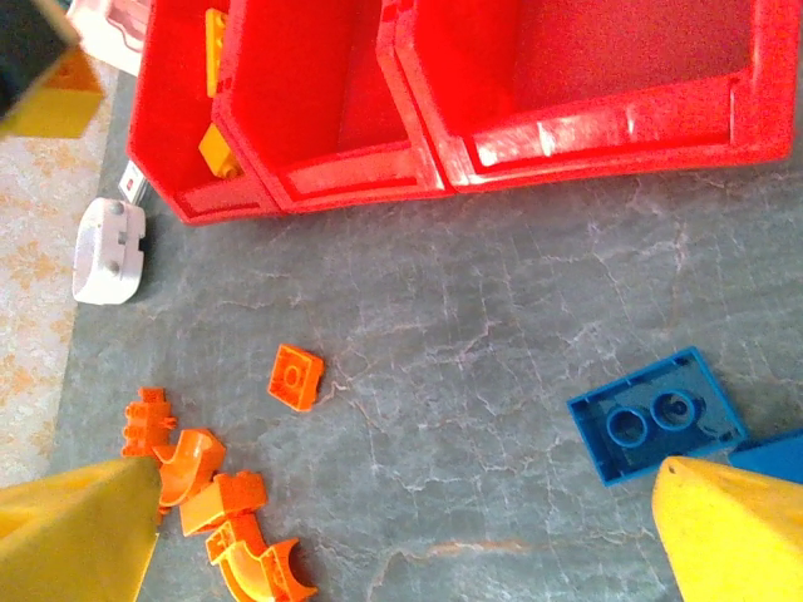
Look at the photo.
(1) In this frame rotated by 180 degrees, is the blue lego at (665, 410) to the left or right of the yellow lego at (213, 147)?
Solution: left
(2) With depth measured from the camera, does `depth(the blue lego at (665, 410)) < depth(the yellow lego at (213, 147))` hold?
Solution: yes
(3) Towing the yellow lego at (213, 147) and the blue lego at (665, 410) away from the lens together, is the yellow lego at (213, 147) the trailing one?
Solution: no
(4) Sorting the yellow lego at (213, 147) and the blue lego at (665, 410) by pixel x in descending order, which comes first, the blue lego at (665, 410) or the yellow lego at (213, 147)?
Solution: the blue lego
